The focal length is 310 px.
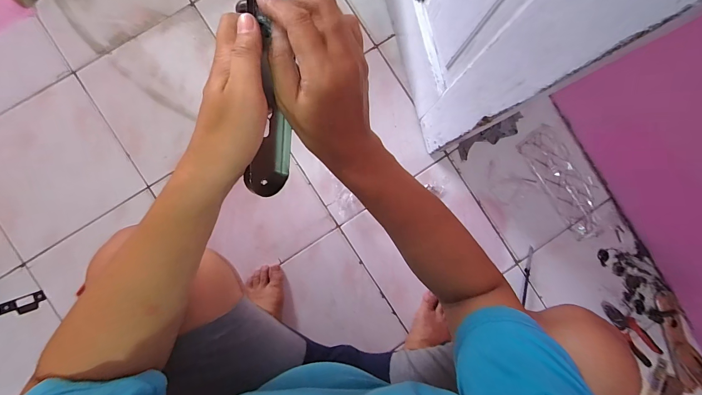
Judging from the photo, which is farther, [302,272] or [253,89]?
[302,272]

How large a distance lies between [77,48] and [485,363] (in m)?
0.959

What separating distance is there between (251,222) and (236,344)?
345mm

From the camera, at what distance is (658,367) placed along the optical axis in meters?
0.747

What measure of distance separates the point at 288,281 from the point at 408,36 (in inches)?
23.17

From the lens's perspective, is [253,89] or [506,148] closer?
[253,89]

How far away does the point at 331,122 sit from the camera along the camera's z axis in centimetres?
25.3

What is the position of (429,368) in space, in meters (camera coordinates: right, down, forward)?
(0.107, 0.233, 0.426)

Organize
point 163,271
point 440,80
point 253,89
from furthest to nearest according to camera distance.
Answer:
point 440,80 > point 163,271 > point 253,89

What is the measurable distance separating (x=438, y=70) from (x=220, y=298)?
1.674 ft

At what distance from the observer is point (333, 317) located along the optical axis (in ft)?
2.316

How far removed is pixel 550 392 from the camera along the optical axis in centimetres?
26.5

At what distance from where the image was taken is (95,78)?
69.4 cm

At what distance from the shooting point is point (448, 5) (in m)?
0.482

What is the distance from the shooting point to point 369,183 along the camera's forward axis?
0.998ft

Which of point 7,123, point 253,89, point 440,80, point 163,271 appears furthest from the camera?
point 7,123

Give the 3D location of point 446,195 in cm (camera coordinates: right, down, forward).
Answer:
(22.1, -0.4, 72.1)

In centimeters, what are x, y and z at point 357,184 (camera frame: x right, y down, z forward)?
(0.6, -1.3, 30.7)

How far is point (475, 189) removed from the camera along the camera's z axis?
0.726m

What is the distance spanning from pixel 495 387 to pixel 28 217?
0.924m

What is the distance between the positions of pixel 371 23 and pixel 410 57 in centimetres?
15.0

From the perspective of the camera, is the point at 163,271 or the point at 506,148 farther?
the point at 506,148

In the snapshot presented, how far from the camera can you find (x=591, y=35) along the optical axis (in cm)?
25.7
